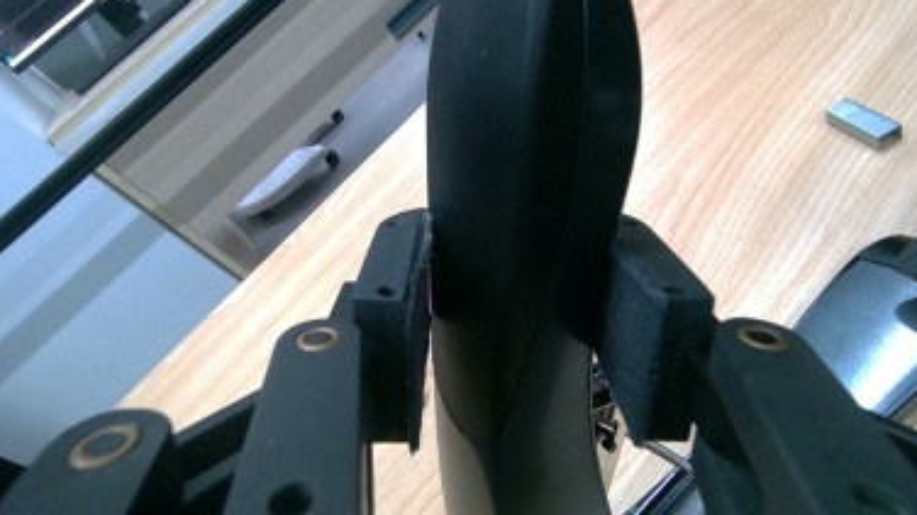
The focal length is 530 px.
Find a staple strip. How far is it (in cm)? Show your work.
Position in the image: (864, 123)
Edge pixels: (830, 107), (893, 138)
Size in pixels = √((893 − 830)² + (138 − 107)²) = 70 px
Actual size ≈ 3.4 cm
Depth = focal length × actual size / size in pixels = 530 × 3.4 / 70 = 25.7 cm
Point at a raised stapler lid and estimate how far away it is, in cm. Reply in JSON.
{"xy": [532, 113], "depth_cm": 7.5}
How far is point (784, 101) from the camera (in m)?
0.323
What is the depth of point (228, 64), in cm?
133.3
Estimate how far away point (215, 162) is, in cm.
138.6
